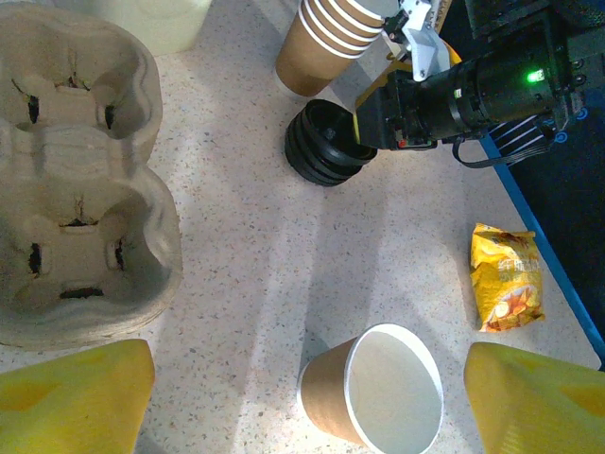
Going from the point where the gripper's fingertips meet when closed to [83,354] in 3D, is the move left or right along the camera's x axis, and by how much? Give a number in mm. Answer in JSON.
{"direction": "left", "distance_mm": 51}

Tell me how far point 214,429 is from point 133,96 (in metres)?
0.25

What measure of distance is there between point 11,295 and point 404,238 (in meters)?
0.38

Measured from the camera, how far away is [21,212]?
21.1 cm

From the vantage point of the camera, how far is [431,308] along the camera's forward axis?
0.43 m

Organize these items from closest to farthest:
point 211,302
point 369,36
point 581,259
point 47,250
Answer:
point 47,250 → point 211,302 → point 369,36 → point 581,259

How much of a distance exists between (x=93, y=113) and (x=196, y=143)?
10.3cm

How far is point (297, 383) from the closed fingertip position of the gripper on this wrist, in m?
0.24

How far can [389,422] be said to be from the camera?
0.838ft

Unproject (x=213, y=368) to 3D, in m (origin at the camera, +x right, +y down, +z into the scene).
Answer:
(-0.070, 0.111, 0.286)

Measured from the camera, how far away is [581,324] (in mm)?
592

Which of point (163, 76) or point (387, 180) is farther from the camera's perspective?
point (387, 180)

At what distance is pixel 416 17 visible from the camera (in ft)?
1.11

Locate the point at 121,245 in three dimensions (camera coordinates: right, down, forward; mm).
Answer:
(-119, 12, 241)

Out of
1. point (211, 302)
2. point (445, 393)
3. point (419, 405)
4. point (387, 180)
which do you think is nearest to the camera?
point (419, 405)

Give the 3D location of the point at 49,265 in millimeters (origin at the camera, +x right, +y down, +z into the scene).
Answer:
(-152, 23, 219)

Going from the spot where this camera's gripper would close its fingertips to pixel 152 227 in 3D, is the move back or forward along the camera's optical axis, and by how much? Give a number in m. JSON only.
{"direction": "forward", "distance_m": 0.127}

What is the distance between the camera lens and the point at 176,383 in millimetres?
270

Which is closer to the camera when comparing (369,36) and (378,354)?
(378,354)

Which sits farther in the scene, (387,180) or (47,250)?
(387,180)

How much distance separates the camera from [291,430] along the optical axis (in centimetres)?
29.6

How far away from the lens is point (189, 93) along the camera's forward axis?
378 millimetres

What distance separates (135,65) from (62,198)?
0.362 feet

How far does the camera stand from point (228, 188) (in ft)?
1.17

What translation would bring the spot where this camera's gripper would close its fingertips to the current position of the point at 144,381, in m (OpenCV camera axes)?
(-0.040, 0.004, -0.003)

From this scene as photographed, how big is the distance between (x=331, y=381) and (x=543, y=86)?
0.25 m
